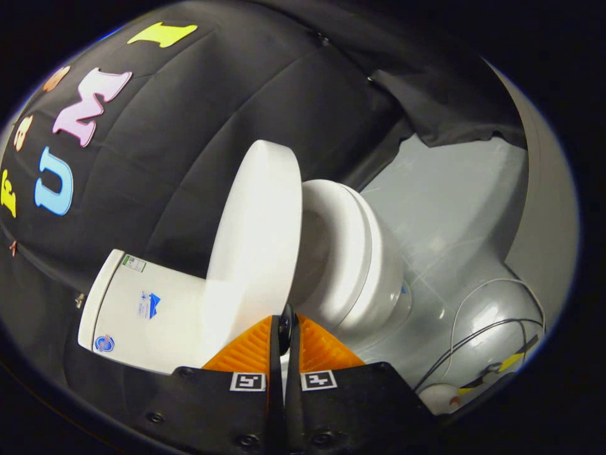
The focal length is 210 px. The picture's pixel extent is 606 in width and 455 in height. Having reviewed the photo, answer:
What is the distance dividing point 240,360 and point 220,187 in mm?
681

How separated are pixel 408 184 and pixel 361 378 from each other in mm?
785

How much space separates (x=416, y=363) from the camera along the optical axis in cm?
35.2

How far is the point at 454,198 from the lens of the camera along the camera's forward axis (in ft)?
1.76

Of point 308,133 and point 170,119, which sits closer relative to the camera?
point 170,119

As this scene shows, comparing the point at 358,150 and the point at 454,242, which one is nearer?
the point at 454,242

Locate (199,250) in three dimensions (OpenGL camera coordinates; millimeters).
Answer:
(-423, -107, -773)

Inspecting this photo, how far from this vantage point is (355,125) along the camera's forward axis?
26.91 inches

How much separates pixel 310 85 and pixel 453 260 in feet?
2.49

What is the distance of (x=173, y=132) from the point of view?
1.642 feet

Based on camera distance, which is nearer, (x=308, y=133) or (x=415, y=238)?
(x=415, y=238)

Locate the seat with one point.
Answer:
(343, 253)

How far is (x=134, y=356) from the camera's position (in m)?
0.23

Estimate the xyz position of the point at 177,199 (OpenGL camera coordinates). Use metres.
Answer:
(-0.439, 0.120, -0.631)

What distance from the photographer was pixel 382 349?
44.2 cm

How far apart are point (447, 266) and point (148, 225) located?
1011 millimetres

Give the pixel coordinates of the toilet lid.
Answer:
(256, 240)

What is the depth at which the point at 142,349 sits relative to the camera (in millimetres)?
252

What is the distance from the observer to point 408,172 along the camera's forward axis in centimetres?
72.5
